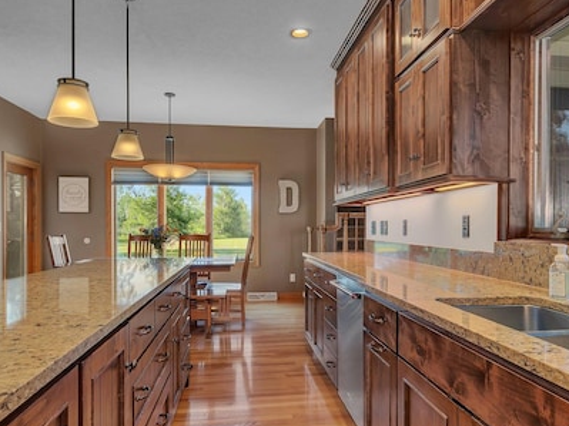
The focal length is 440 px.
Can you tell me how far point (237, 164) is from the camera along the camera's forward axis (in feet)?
22.3

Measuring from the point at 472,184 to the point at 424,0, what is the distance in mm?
1008

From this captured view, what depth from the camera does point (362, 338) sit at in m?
2.08

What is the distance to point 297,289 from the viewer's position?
685 centimetres

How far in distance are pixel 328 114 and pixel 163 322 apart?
463 centimetres

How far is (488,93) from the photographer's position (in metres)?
2.08

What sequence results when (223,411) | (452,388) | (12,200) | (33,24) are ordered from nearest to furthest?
(452,388) < (223,411) < (33,24) < (12,200)

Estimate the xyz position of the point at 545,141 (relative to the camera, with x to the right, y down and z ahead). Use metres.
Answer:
(1.23, -0.33, 2.03)

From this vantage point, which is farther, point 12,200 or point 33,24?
point 12,200

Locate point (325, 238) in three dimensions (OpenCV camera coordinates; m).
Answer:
(0.59, 0.37, 6.17)

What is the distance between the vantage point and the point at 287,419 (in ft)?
8.42

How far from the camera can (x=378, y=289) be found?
1.82 metres

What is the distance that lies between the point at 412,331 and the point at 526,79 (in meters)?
1.41

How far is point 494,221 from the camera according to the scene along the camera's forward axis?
215cm

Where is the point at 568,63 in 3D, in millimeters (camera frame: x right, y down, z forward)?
(1280, -672, 1964)

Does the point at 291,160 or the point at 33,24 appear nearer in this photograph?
the point at 33,24

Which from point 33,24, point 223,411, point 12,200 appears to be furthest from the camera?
point 12,200

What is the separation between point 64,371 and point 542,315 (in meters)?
1.51

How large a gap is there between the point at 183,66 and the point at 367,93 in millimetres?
2007

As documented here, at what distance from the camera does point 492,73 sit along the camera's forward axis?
2079 mm

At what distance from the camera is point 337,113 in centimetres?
400

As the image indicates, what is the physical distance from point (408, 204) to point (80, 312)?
96.1 inches

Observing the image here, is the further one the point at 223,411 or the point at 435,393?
the point at 223,411
